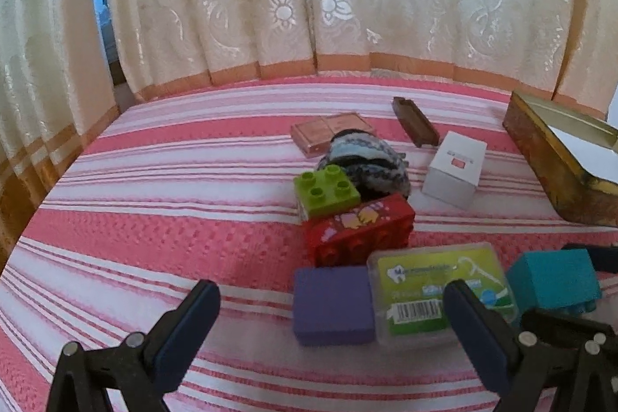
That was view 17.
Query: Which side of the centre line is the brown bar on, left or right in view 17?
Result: Right
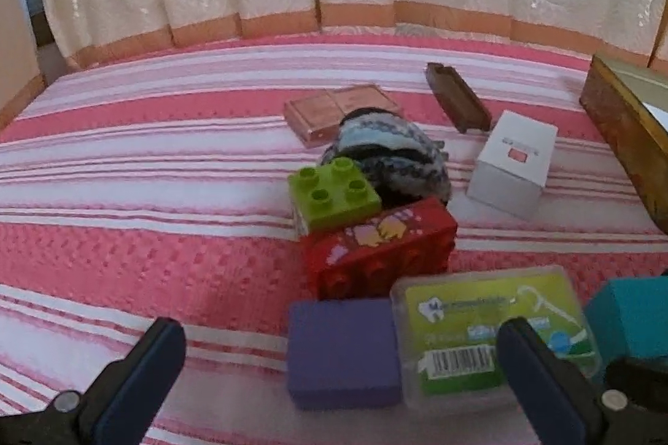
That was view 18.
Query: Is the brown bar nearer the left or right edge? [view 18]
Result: Right
